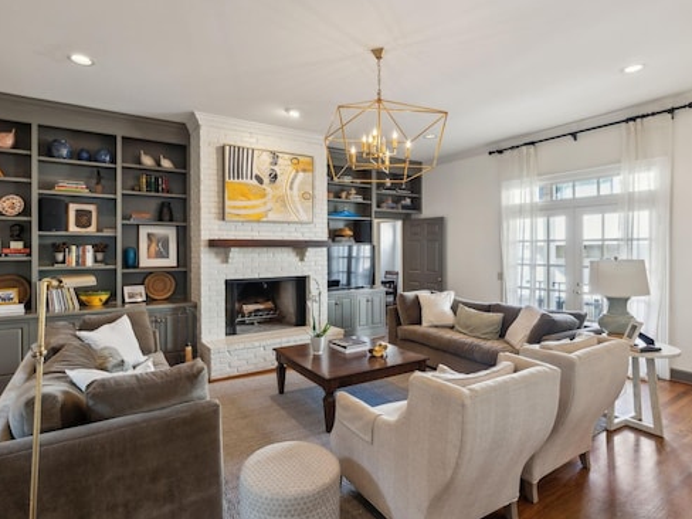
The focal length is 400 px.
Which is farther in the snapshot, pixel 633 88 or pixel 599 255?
pixel 599 255

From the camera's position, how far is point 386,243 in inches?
282

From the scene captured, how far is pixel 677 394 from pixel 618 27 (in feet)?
10.7

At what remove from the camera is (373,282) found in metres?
6.60

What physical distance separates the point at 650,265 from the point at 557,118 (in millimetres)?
1935

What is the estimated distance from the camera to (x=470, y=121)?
4.76 m

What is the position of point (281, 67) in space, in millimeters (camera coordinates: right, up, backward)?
(-544, 1609, -3286)

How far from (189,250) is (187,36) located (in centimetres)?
271

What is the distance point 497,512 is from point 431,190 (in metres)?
5.37

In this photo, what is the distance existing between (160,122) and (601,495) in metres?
5.26

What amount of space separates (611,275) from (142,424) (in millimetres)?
3360

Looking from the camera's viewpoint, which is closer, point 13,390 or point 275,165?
point 13,390

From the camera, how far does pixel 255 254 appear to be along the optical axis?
16.1ft

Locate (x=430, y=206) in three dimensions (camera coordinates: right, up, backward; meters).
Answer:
(1.45, 0.92, -6.86)

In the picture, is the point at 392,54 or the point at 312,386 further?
the point at 312,386

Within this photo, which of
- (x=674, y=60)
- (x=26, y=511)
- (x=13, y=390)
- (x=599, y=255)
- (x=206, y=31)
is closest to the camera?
(x=26, y=511)

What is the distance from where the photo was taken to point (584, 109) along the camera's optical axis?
4.43 metres

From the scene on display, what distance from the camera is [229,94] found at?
12.7ft

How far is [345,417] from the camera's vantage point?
2.11m

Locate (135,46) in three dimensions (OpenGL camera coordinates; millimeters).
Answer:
(-1570, 1588, -2899)

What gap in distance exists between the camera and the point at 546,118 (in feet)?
15.5

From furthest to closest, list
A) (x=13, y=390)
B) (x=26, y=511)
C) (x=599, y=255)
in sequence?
(x=599, y=255), (x=13, y=390), (x=26, y=511)

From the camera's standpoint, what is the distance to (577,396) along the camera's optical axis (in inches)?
84.1
